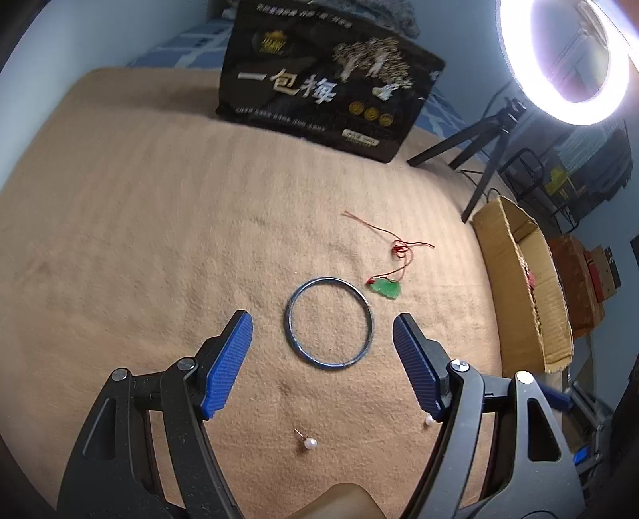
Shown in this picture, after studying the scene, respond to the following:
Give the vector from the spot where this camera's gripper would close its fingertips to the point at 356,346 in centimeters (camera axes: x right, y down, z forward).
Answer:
(2.8, 3.8, 4.7)

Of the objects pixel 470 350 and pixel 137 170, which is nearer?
pixel 137 170

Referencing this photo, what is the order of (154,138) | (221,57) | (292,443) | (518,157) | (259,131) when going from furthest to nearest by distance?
(518,157) > (221,57) > (259,131) > (154,138) > (292,443)

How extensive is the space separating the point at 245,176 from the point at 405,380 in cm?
23.0

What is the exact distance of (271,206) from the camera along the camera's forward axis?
21.0 centimetres

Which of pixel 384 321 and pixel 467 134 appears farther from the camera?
pixel 467 134

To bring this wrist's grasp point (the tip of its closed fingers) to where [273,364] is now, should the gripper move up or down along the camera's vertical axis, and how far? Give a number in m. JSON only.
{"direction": "down", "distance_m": 0.041}

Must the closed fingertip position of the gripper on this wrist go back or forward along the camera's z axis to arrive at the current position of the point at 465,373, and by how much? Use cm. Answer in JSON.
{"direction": "back", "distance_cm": 6.5}

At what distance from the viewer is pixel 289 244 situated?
20.0 cm

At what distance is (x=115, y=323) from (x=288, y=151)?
9.15 inches

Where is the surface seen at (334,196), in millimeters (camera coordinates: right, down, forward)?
(14, -55, 242)

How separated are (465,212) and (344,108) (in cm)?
23.3

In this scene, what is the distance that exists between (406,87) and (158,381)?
0.329 m

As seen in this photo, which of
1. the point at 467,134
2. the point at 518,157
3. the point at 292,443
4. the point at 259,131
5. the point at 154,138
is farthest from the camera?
the point at 518,157

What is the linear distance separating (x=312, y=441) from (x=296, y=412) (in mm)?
25

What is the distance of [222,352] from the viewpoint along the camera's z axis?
0.080 metres

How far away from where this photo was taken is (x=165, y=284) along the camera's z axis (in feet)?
0.484

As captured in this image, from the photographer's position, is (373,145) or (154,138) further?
(373,145)

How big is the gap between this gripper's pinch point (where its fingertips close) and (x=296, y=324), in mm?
46

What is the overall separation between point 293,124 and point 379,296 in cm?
21.1

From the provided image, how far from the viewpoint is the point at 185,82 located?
0.253 metres

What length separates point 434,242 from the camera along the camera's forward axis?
26.9 centimetres

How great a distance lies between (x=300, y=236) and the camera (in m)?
0.207

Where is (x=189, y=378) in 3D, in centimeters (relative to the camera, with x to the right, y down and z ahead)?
(-4.3, 4.2, 6.5)

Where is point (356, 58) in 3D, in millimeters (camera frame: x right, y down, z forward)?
(38, -208, 203)

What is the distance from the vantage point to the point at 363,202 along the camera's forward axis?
25.3 centimetres

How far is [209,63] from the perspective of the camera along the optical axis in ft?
1.067
